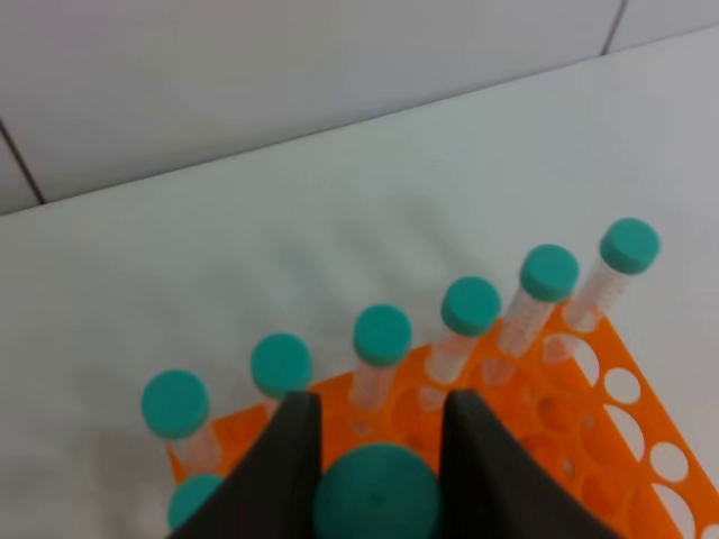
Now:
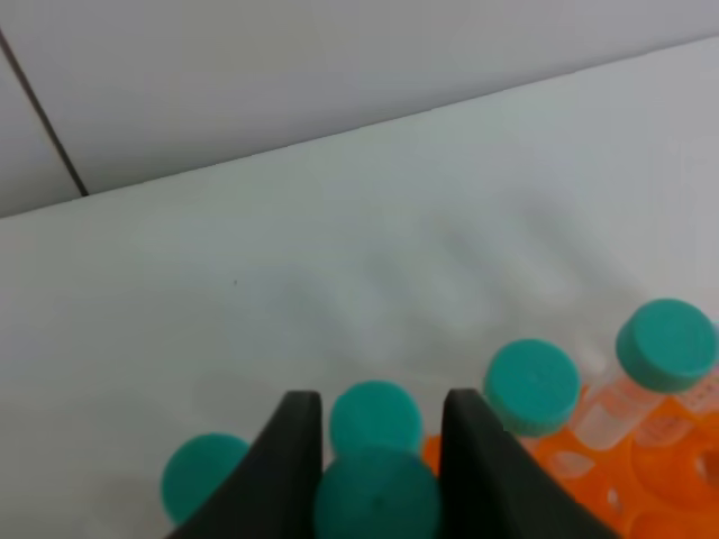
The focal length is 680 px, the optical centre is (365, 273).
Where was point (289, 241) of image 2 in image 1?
[219, 239]
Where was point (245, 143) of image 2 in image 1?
[179, 156]
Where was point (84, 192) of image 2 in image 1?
[42, 201]
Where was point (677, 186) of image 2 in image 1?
[528, 190]
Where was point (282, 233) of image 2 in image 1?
[213, 232]
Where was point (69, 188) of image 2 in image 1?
[28, 197]
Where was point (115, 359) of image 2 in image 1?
[78, 338]
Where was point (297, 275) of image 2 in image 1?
[226, 266]
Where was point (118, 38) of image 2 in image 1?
[73, 77]
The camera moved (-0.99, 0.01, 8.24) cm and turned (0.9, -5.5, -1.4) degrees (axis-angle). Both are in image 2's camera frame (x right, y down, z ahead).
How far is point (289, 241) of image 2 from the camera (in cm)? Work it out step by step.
Match in image 1: (219, 239)
Lens distortion: small
Without the rotation = (219, 239) rotated by (-0.9, 5.5, 1.4) degrees = (287, 247)
Parallax in y = 247 - 241 = 6 px, too small to triangulate
Depth by eye: about 32.9 cm
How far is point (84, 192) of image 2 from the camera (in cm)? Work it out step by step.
Match in image 1: (42, 201)
Lens distortion: small
Without the rotation = (42, 201) rotated by (-0.9, 5.5, 1.4) degrees = (121, 208)
Parallax in x = 121 - 84 = 37 px
Pixels from centre = 121 - 365 = -244 px
Depth = (focal length * move right - pixels from centre * move ahead) / parallax = (680 * (-0.99) - (-244) * 8.24) / 37 = (-673.2 - (-2010.56)) / 37 = 1337.36 / 37 = 36.1 cm
